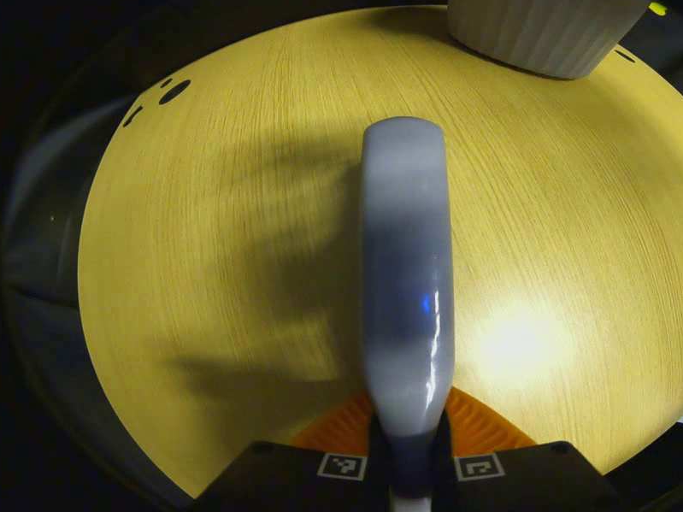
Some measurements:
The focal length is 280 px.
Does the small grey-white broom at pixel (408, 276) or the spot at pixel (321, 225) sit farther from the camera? The spot at pixel (321, 225).
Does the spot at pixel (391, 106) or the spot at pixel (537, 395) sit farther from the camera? The spot at pixel (391, 106).
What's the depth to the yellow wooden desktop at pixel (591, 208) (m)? About 0.134 meters.
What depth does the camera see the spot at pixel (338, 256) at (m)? About 0.163 meters.
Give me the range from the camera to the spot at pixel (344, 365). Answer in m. About 0.151 meters.
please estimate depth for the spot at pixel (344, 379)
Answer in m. About 0.149 meters.
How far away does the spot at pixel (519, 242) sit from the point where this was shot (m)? About 0.143 meters.
